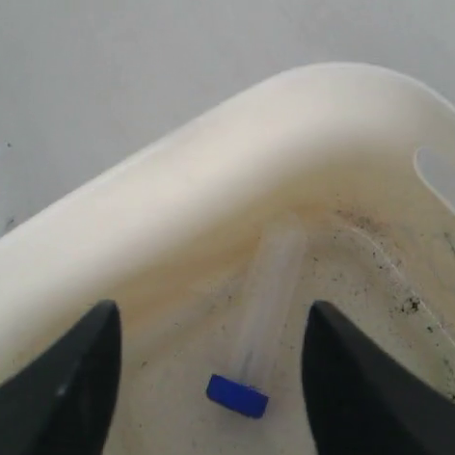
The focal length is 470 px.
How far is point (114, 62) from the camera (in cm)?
43.3
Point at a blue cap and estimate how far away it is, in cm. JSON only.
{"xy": [238, 396], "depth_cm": 27.9}
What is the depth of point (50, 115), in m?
0.424
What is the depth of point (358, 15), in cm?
38.7
